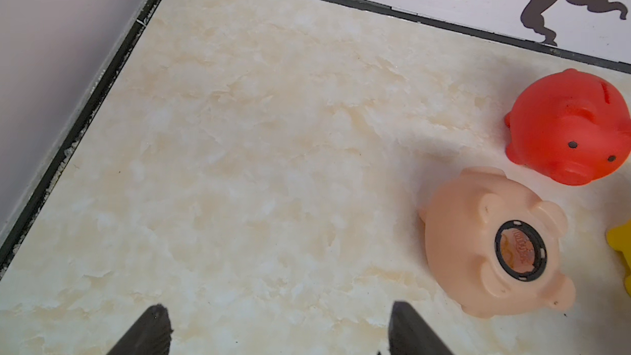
how far do the fingers have to go forward to get to the peach-pink piggy bank located at (x=493, y=229)
Tell me briefly. 0.152 meters more.
Teleop check — nudging the hand 0.1 meters forward, would it still be short of the red piggy bank located at (x=575, y=131)? (Y/N) Y
Exercise: find the lateral displacement from the fingertips to the red piggy bank located at (x=575, y=131). Tell me briefly. Maybe 0.303 meters right.
To grab the peach-pink piggy bank located at (x=493, y=229), do I steer left or right? Tell me briefly. Right for the peach-pink piggy bank located at (x=493, y=229).
